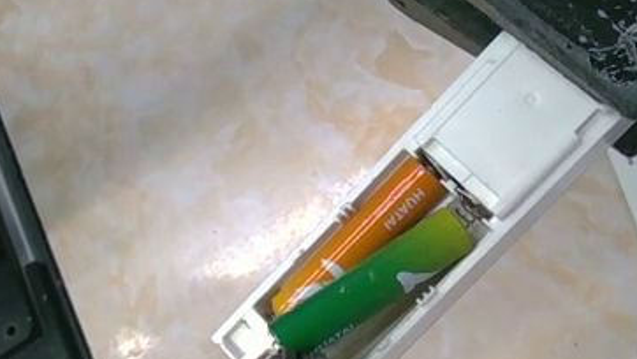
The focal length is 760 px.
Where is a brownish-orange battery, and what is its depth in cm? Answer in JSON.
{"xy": [409, 192], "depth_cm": 15.1}
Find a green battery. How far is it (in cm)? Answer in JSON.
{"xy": [435, 241], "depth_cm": 14.8}
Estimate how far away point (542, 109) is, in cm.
14.4
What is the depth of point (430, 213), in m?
0.152
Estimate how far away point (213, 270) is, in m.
0.441
